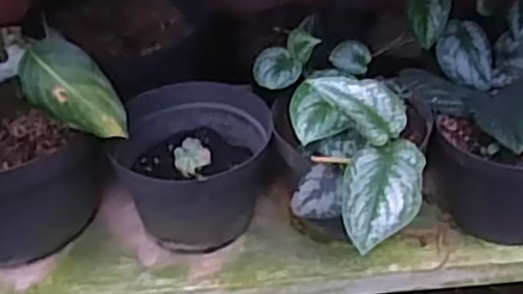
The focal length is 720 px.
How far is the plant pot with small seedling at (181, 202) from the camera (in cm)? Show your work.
Opposite edges: (191, 81), (191, 252)
True size: about 18.5 cm
Size in the image = 252 - 81 = 171 px
Depth = focal length * true size / size in the image = 720 * 18.5 / 171 = 77.9 cm
